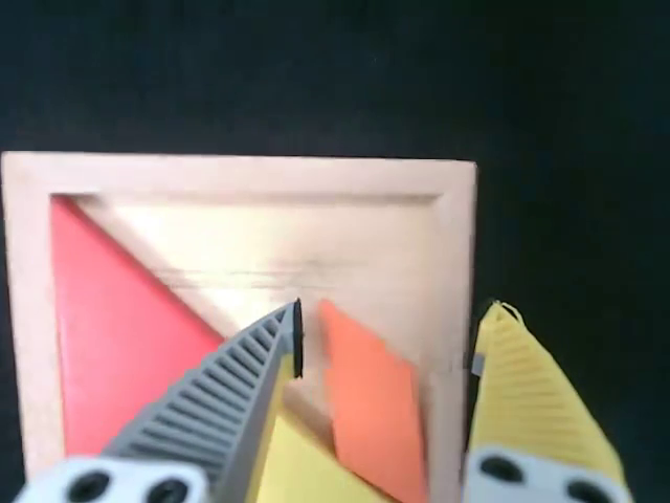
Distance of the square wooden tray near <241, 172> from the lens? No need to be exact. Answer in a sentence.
The range from the camera to the square wooden tray near <241, 172> is 12 centimetres.
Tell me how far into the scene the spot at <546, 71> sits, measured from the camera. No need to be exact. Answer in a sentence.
Relative to the camera, the spot at <546, 71> sits at a depth of 14 centimetres.
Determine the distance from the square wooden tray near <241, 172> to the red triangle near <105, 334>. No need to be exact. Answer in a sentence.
The distance from the square wooden tray near <241, 172> to the red triangle near <105, 334> is 5 centimetres.
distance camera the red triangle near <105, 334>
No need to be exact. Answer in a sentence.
The red triangle near <105, 334> lies at roughly 12 centimetres from the camera.
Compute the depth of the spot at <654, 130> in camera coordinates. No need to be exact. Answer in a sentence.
The photo places the spot at <654, 130> at a depth of 15 centimetres.
